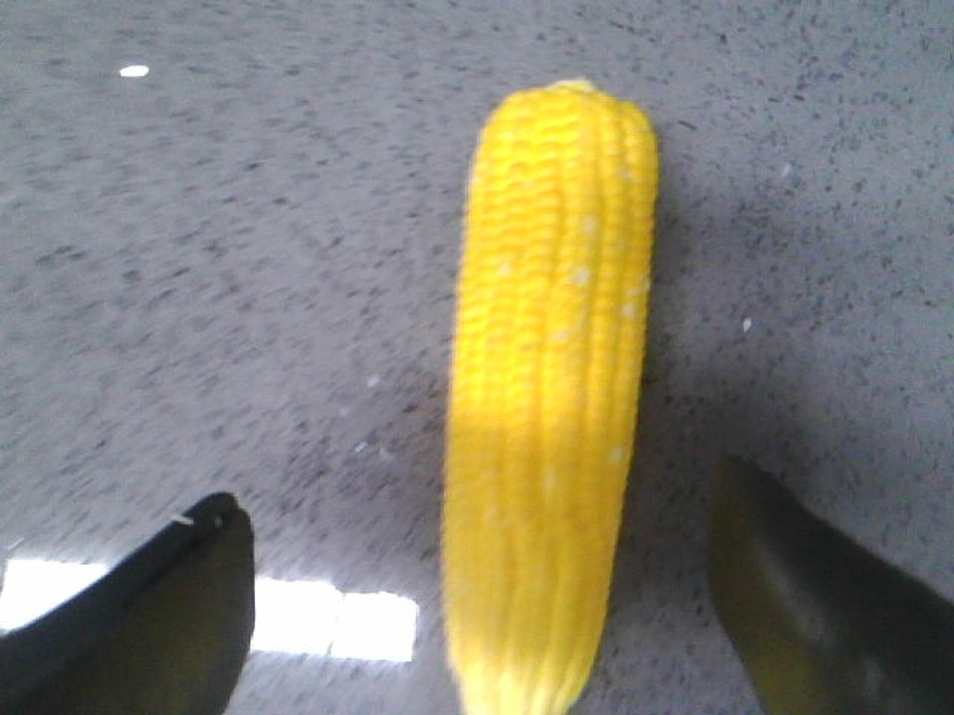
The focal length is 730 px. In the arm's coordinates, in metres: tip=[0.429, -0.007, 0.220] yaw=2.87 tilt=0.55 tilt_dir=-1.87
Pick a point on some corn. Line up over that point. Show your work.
Corn: at (558, 231)
Going straight down, the gripper lands at: (486, 521)
Offset right in the image ≈ 0.020 m
Offset up in the image ≈ 0.070 m
Image right, in the arm's axes = (cos(yaw), sin(yaw)) = (cos(2.87), sin(2.87)) = (-0.963, 0.268)
Image up, in the arm's axes = (-sin(yaw), cos(yaw)) = (-0.268, -0.963)
Move = offset right × image right + offset up × image up = 0.020 × (-0.963, 0.268) + 0.070 × (-0.268, -0.963) = (-0.038, -0.062) m
Goal = tip + move = (0.429, -0.007) + (-0.038, -0.062) = (0.391, -0.069) m
Distance to move = √((-0.038)² + (-0.062)²) = 0.073 m
Lined up before moving (within 0.02 m)? 0.073 ≥ 0.02, so no
